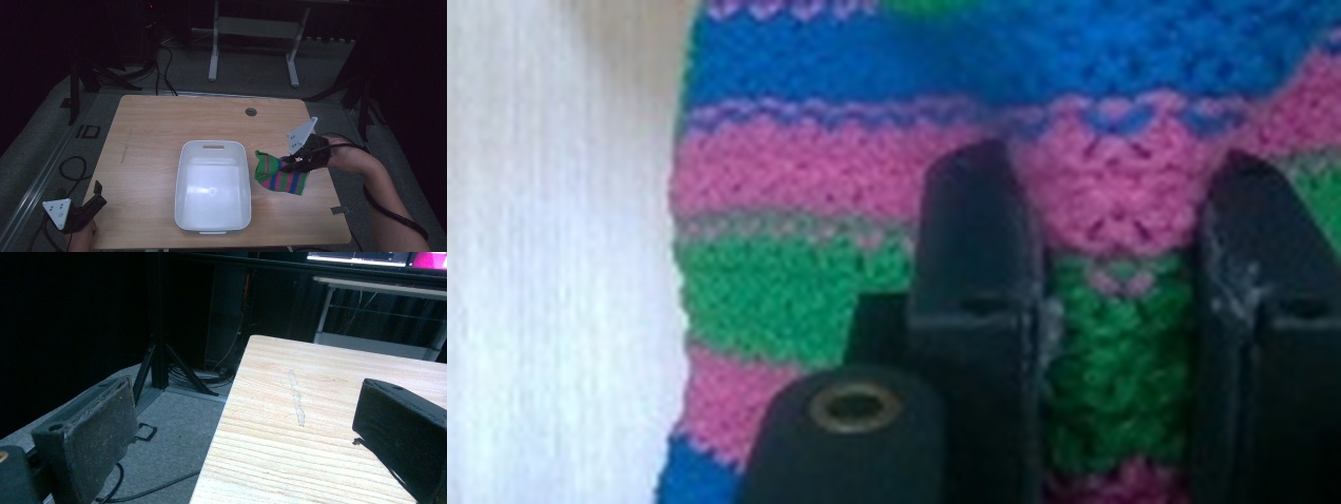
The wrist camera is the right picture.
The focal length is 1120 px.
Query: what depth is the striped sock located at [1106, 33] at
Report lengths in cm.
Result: about 8.8 cm
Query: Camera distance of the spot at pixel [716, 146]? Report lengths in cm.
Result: about 12.5 cm
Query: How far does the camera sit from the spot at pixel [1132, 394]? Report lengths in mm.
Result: about 89 mm
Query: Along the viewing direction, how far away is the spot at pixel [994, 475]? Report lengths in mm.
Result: about 77 mm
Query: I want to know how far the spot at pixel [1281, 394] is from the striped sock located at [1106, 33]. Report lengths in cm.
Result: about 3.2 cm
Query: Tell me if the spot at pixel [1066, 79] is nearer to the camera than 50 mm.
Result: no
